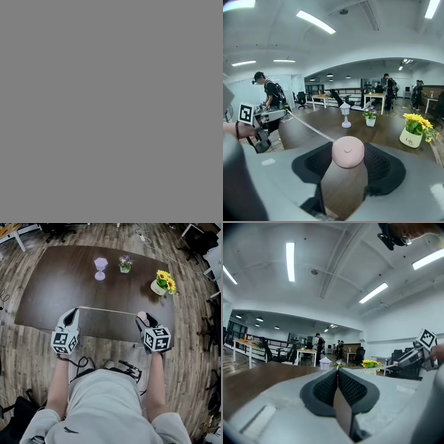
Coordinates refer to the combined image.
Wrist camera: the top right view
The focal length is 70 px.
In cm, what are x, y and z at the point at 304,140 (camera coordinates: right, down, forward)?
(-19.6, 19.5, 44.3)

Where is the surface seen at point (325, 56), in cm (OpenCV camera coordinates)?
(-53.3, -292.4, 324.8)

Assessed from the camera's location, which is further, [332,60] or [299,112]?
[299,112]

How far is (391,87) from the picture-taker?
7.019ft

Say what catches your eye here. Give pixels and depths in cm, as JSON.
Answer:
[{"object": "pink tape measure", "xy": [348, 152], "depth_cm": 8.7}]

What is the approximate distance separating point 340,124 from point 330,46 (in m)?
4.092

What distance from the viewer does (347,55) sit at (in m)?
2.500

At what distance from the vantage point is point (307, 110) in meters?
3.780

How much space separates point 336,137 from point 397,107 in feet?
13.211

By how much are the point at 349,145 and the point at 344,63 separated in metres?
3.456

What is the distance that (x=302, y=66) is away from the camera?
4730mm

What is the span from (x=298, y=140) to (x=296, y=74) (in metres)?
5.602

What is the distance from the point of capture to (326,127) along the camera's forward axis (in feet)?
1.874

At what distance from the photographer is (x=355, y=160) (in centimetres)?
7.9

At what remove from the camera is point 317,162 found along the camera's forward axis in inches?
2.67

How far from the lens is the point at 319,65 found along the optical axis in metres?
3.761

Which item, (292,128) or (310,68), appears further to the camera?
(310,68)

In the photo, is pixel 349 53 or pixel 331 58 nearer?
pixel 349 53
